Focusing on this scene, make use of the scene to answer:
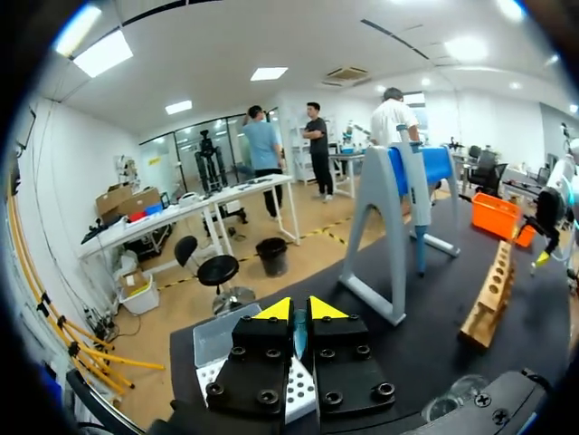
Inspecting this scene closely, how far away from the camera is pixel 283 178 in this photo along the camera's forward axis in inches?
71.75

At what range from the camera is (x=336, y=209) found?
289.3cm

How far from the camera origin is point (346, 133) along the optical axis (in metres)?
2.723

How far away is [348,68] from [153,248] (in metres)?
4.789

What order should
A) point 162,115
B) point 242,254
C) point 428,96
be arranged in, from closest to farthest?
1. point 242,254
2. point 162,115
3. point 428,96

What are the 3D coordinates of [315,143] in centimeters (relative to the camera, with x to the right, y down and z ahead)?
(26.3, -135.0, 291.1)

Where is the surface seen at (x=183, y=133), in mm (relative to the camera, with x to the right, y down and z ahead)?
(-3297, -2653, 4276)

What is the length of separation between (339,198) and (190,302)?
2784mm

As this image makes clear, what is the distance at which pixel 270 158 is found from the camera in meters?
2.521

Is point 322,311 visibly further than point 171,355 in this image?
No

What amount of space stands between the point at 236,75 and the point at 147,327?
3962 millimetres

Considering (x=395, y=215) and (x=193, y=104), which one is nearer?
(x=395, y=215)

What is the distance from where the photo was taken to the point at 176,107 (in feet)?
9.941

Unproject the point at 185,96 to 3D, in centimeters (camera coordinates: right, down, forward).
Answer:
(-231.9, -267.1, 274.8)

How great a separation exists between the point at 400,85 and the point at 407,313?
220.70 inches

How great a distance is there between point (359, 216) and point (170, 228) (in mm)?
3894

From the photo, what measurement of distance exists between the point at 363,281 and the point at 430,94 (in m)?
6.026

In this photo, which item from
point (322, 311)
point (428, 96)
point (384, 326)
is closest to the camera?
point (322, 311)

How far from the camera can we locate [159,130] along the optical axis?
151.50 inches

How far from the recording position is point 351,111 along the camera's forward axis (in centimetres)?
478.1

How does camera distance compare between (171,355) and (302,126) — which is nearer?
(171,355)

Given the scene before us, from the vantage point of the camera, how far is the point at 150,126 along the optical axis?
3.499 m

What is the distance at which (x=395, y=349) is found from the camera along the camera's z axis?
0.744ft
